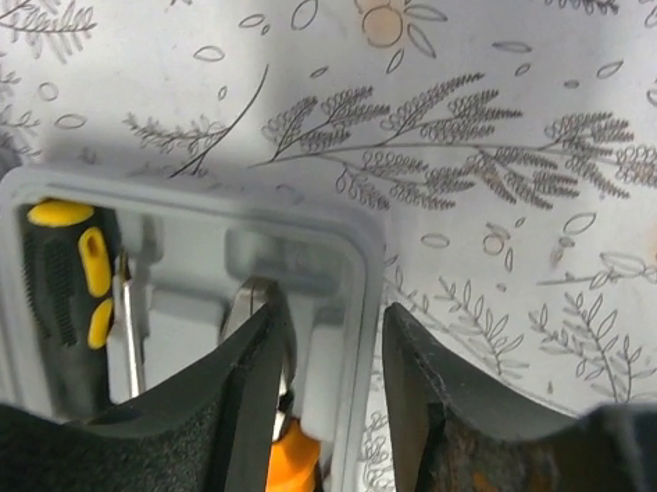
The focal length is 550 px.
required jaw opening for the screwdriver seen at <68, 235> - 1 in.
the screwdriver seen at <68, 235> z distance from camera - 6 in.
